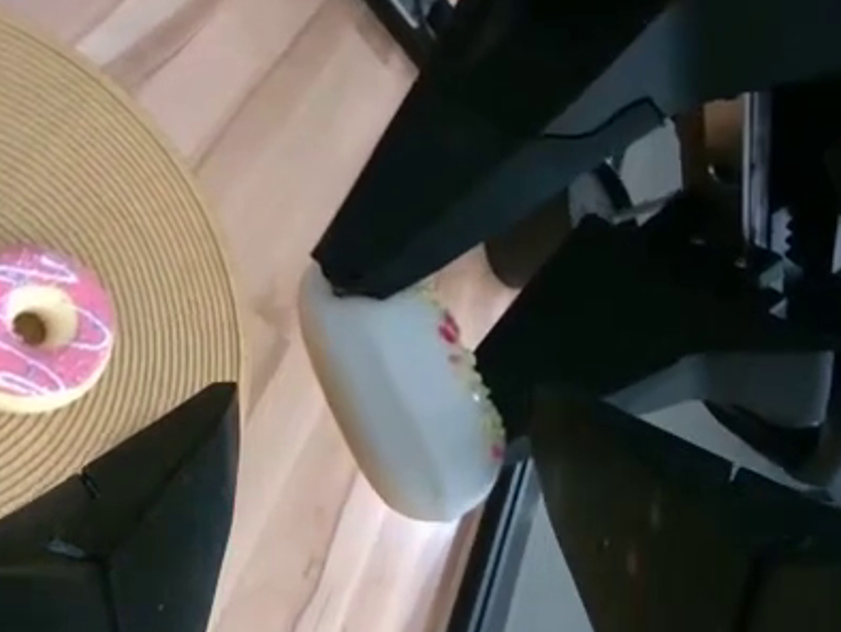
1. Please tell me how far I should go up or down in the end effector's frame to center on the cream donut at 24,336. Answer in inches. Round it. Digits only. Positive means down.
3
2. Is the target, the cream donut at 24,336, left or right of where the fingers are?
left
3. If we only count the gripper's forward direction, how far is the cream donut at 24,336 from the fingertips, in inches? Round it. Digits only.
8
